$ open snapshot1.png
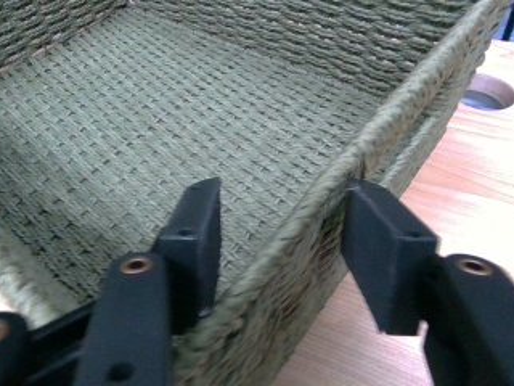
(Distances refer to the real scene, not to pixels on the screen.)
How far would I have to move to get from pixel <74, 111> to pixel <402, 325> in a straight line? ~30.4 centimeters
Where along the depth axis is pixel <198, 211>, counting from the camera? ~8.5 centimeters
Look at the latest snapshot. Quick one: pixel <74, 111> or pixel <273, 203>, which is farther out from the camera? pixel <74, 111>
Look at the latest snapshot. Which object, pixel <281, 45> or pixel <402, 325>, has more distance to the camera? pixel <281, 45>
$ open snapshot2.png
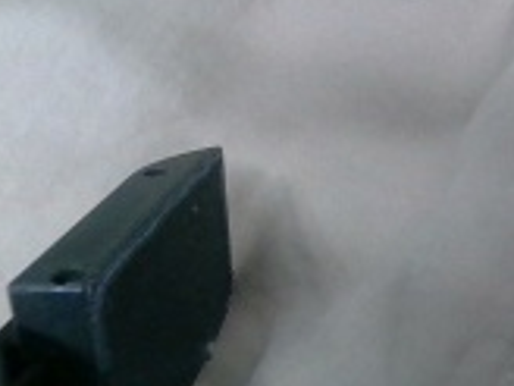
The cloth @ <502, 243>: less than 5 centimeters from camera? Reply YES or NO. NO
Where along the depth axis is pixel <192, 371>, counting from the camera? ~8.2 centimeters
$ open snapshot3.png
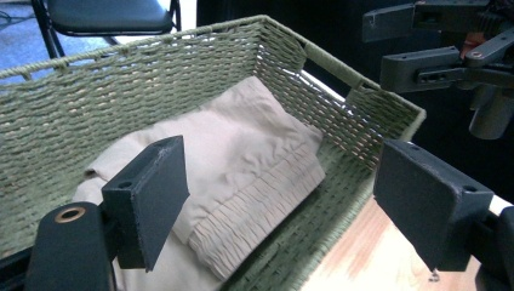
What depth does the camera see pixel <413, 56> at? ~15.8 centimeters
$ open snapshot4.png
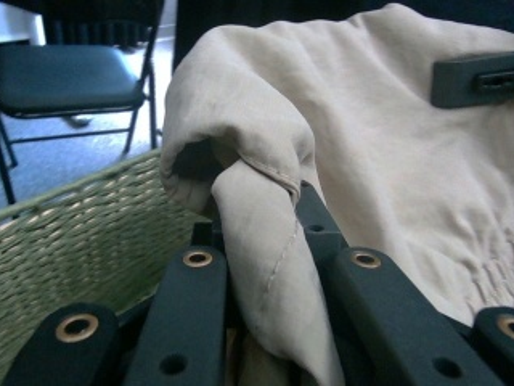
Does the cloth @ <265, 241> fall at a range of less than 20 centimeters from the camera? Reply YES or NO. YES
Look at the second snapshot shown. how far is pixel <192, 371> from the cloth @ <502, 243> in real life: ~3.8 centimeters
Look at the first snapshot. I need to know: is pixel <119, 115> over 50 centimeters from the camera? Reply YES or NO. NO
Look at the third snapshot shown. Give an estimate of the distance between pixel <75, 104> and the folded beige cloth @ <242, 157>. ~17.5 centimeters
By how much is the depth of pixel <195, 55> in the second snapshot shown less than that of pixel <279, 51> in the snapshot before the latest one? 29.0 centimeters
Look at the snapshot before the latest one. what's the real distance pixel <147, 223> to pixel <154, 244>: ~0.8 centimeters
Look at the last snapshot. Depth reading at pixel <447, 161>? ~19.5 centimeters
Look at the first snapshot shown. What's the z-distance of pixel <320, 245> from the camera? ~10.4 centimeters
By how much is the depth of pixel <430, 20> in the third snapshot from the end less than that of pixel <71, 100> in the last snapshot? 76.6 centimeters
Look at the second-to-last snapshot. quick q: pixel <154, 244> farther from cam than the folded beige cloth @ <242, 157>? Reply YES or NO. NO
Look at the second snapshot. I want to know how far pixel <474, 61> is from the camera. ~8.4 centimeters
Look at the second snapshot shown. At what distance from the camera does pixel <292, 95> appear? ~9.5 centimeters
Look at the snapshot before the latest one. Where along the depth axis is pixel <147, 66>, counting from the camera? ~28.7 centimeters
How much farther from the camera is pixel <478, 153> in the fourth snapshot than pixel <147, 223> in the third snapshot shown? 13.6 centimeters
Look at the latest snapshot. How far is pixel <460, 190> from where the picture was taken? ~18.7 centimeters
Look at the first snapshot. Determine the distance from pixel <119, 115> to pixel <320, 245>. ~24.2 centimeters
